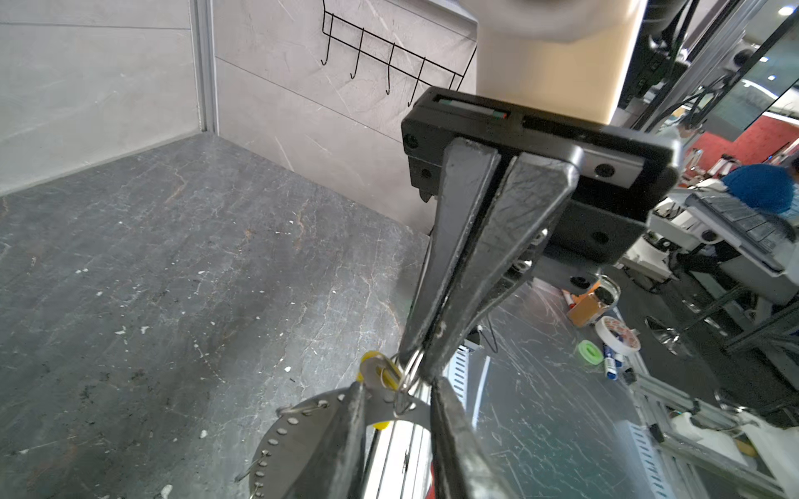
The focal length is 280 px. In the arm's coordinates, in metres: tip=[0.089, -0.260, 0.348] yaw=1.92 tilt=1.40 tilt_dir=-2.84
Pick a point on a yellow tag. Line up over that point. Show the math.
Yellow tag: at (390, 379)
Where the gripper would land: below the image
Offset right in the image ≈ -0.003 m
Offset up in the image ≈ 0.004 m
Image right, in the arm's axes = (cos(yaw), sin(yaw)) = (cos(1.92), sin(1.92)) = (-0.342, 0.940)
Image up, in the arm's axes = (-sin(yaw), cos(yaw)) = (-0.940, -0.342)
Move = offset right * image right + offset up * image up = -0.003 * (-0.342, 0.940) + 0.004 * (-0.940, -0.342) = (-0.003, -0.004) m
Goal = tip + move = (0.089, -0.260) + (-0.003, -0.004) = (0.086, -0.264) m
Distance to move = sqrt((-0.003)^2 + (-0.004)^2) = 0.005 m
Lined up already (within 0.02 m)? 0.005 < 0.02, so yes
